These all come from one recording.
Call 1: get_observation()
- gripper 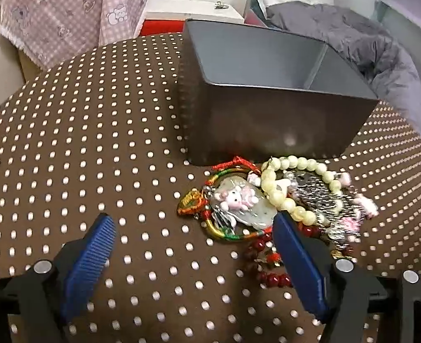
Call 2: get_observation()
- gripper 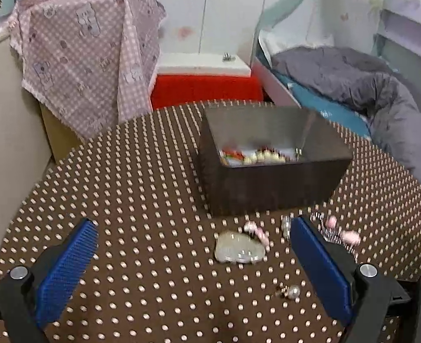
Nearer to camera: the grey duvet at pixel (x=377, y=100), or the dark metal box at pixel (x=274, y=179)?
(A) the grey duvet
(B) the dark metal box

B

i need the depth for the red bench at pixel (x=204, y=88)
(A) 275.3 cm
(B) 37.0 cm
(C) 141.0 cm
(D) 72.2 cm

C

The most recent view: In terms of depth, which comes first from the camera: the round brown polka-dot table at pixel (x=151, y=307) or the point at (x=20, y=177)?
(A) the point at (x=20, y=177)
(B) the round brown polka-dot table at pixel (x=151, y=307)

B

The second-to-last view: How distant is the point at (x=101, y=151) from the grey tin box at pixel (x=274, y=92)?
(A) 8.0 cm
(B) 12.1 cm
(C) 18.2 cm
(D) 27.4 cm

B

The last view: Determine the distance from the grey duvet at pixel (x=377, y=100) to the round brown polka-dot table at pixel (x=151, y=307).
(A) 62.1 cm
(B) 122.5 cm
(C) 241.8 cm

B

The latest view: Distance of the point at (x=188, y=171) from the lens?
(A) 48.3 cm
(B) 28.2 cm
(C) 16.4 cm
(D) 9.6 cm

B

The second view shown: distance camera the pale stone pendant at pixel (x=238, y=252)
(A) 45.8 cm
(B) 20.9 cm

B

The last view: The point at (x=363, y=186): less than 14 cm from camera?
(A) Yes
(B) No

B

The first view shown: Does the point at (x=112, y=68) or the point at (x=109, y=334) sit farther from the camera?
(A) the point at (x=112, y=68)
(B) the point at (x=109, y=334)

A

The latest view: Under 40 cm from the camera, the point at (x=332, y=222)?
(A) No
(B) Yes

B

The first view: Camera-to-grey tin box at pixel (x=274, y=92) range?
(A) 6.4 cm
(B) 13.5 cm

B

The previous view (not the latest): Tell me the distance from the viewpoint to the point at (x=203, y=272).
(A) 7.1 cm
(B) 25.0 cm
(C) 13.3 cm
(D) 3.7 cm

C

